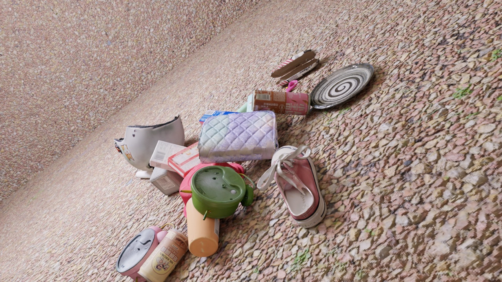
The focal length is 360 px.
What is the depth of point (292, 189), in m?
0.660
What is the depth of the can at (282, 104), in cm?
92.7
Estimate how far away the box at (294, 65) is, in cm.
115.9
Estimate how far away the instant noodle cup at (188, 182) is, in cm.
91.5
